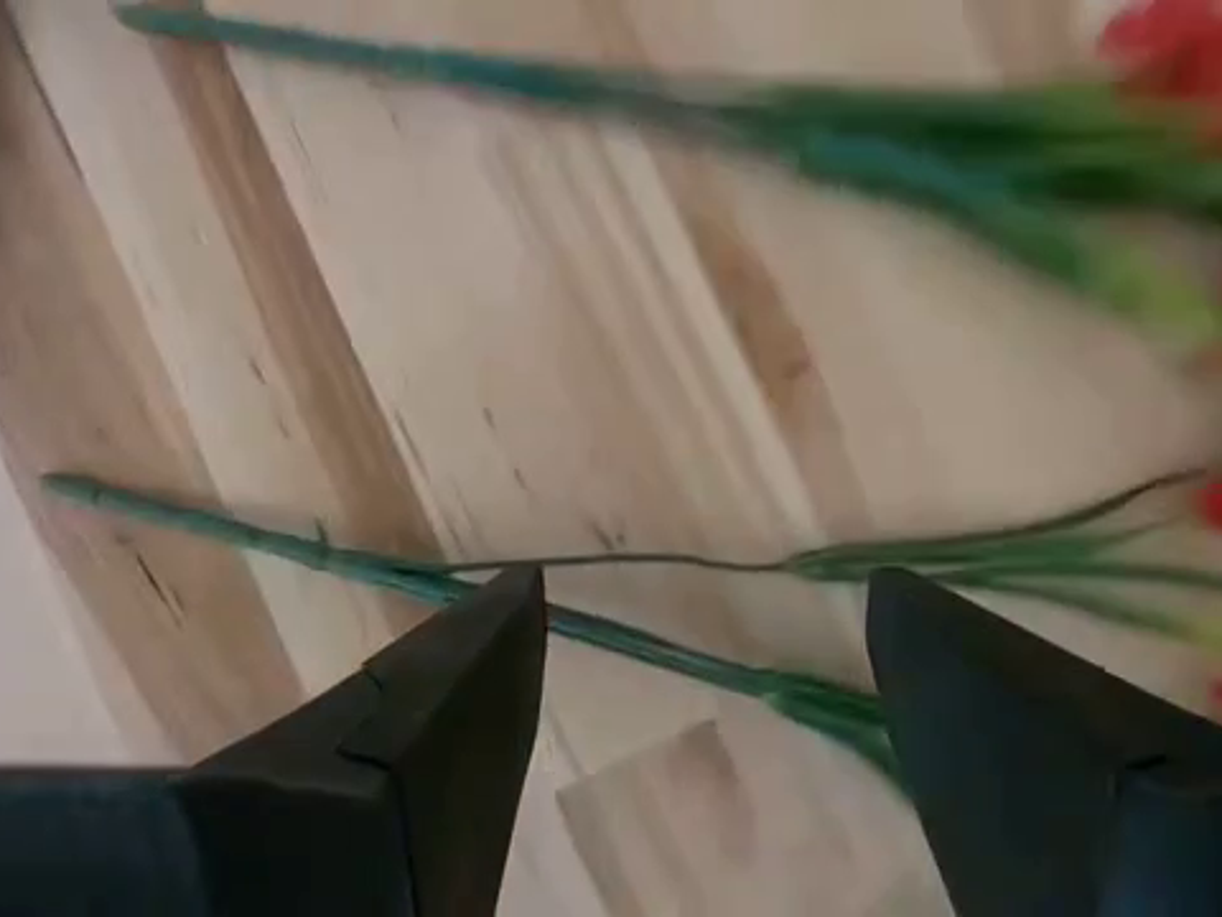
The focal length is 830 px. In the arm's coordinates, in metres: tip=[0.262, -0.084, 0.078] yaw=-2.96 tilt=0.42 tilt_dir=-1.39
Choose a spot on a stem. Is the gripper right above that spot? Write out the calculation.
Stem: at (673, 653)
Spot straight below the gripper: (686, 572)
Gap right in the image ≈ -0.003 m
Gap up in the image ≈ -0.020 m
Image right, in the arm's axes = (cos(yaw), sin(yaw)) = (cos(-2.96), sin(-2.96)) = (-0.984, -0.181)
Image up, in the arm's axes = (-sin(yaw), cos(yaw)) = (0.181, -0.984)
Move = gap right * image right + gap up * image up = -0.003 * (-0.984, -0.181) + (-0.020) * (0.181, -0.984) = (-0.001, 0.020) m
Target = tip + move = (0.262, -0.084) + (-0.001, 0.020) = (0.261, -0.064) m
Distance to move = sqrt((-0.001)^2 + 0.020^2) = 0.02002 m
Lined up (within 0.02 m)? 0.02002 >= 0.02, so no
